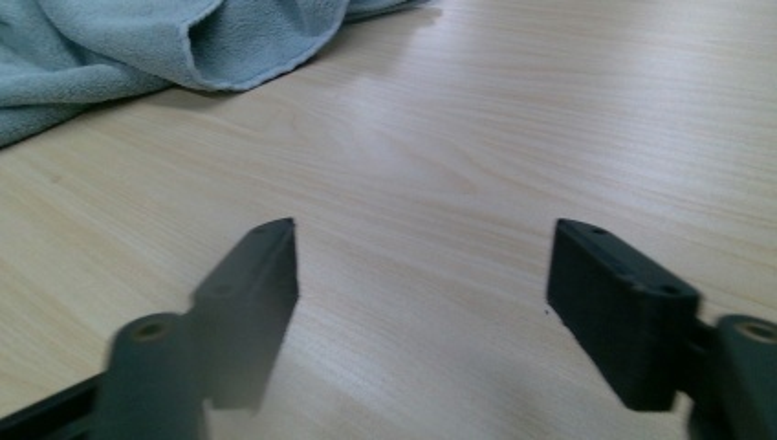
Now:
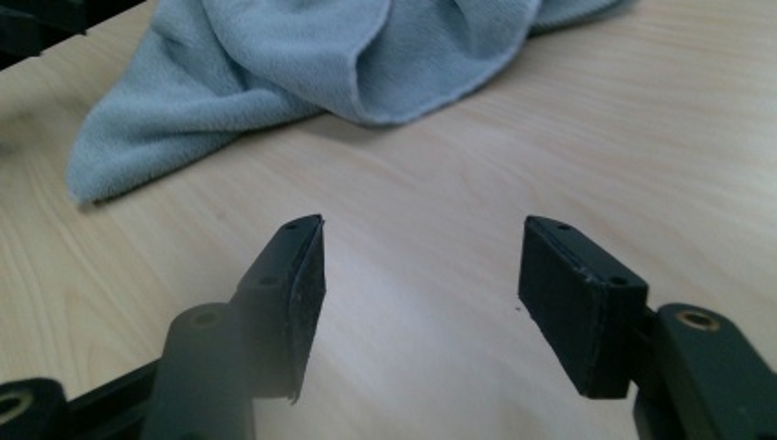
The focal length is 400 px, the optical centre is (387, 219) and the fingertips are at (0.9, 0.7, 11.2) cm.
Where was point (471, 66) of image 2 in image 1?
[305, 42]
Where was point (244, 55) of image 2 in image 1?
[77, 31]
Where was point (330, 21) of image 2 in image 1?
[168, 1]
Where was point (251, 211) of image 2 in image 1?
[92, 174]
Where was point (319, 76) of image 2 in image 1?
[154, 45]
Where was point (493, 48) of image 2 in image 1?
[322, 25]
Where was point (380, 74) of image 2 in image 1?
[221, 50]
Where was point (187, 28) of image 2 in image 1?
[10, 6]
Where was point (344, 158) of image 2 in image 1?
[186, 122]
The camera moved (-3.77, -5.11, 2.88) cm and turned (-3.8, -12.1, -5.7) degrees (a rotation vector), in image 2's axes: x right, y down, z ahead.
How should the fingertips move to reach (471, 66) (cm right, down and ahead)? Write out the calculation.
Same point in image 1: (305, 42)
Lens distortion: small
Without the rotation = (305, 42) rotated by (3.8, 12.1, 5.7) degrees = (409, 9)
Parallax in x = 409 − 471 = -62 px
Pixels from centre = 409 − 387 = 22 px
Depth = (focal length × move right − pixels from centre × move ahead) / parallax = (400 × (-3.77) − 22 × 2.88) / (-62) = (-1508 − 63.36) / (-62) = -1571.36 / (-62) = 25.3 cm
Right of the camera = (x − centre x) × depth / focal length = (471 − 387) × 25.3 / 400 = 5.3 cm
Down from the camera = (y − centre y) × depth / focal length = (66 − 219) × 25.3 / 400 = -9.7 cm
From the fingertips = (right, down, depth) − fingertips = (5.3, -9.7, 25.3) − (0.9, 0.7, 11.2) = (4.4, -10.4, 14.1) cm
Between the fingers? no
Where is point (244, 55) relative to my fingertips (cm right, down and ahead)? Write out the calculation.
Same point in image 1: (77, 31)
Lens distortion: small
Without the rotation = (77, 31) rotated by (3.8, 12.1, 5.7) degrees = (206, -1)
Parallax in y = -1 − 55 = -56 px
Pixels from centre = -1 − 219 = -220 px
Depth = (focal length × move down − pixels from centre × move ahead) / parallax = (400 × (-5.11) − (-220) × 2.88) / (-56) = (-2044 − (-633.6)) / (-56) = -1410.4 / (-56) = 25.2 cm
Right of the camera = (x − centre x) × depth / focal length = (244 − 387) × 25.2 / 400 = -9.0 cm
Down from the camera = (y − centre y) × depth / focal length = (55 − 219) × 25.2 / 400 = -10.3 cm
From the fingertips = (right, down, depth) − fingertips = (-9.0, -10.3, 25.2) − (0.9, 0.7, 11.2) = (-9.9, -11.0, 14.0) cm
Between the fingers? no
